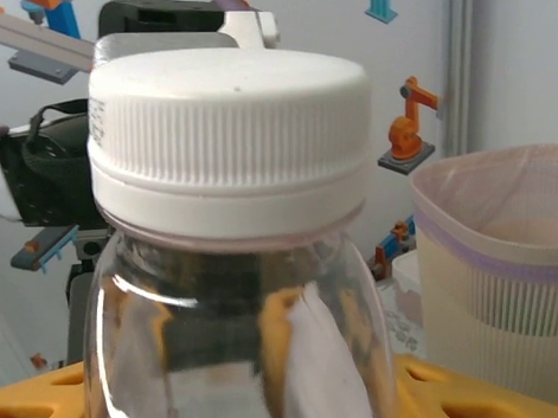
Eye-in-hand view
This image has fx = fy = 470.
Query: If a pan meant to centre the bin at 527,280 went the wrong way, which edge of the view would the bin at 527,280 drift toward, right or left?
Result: right
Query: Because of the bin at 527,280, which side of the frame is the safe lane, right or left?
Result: left
